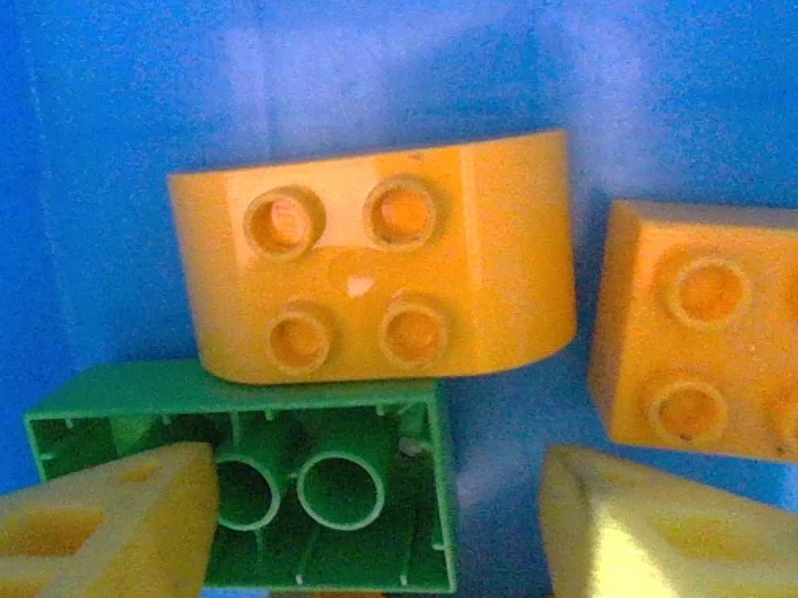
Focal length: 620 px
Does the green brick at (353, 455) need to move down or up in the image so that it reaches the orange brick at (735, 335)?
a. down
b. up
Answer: b
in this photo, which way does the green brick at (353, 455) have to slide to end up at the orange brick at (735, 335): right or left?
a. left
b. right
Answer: b
